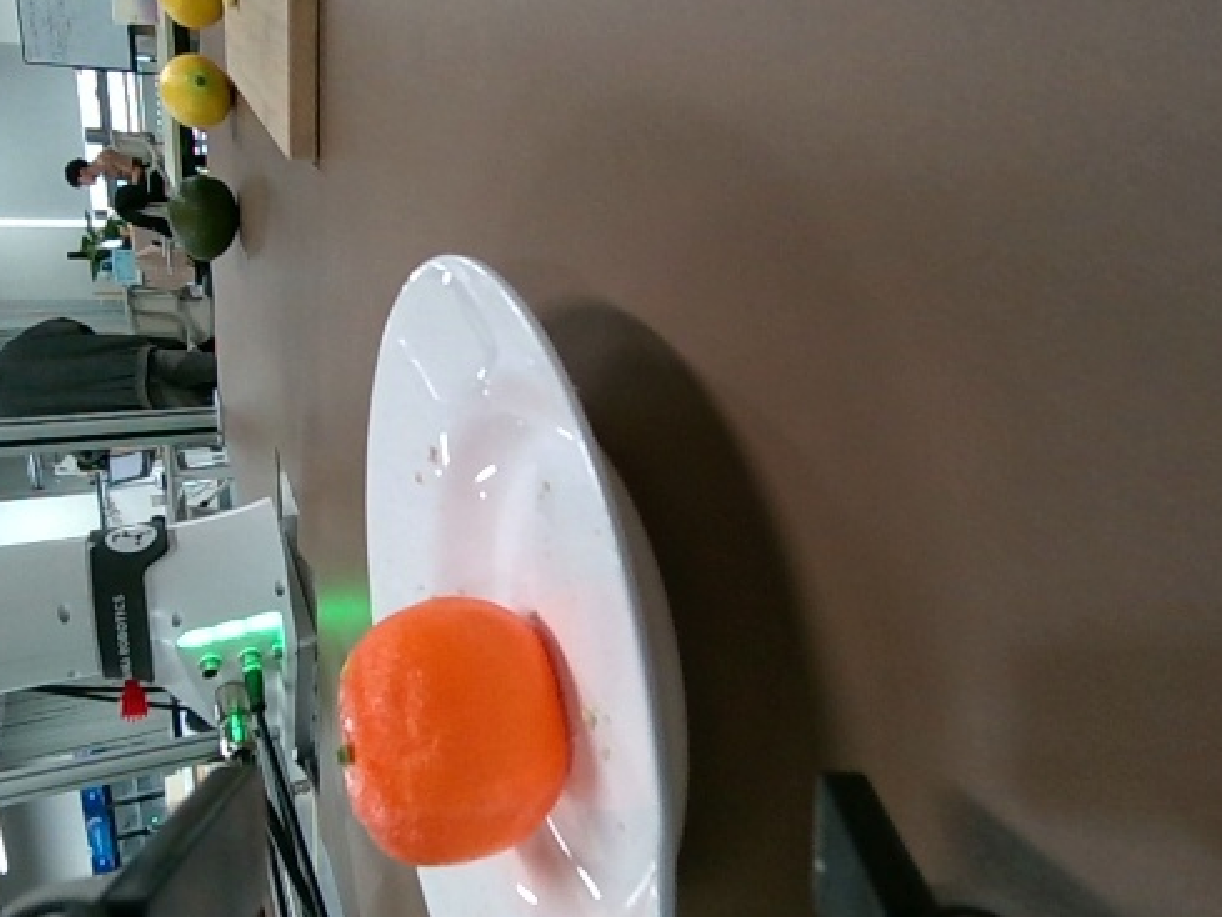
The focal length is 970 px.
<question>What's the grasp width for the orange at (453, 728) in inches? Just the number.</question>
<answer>2.4</answer>
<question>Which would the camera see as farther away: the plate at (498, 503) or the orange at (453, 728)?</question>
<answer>plate</answer>
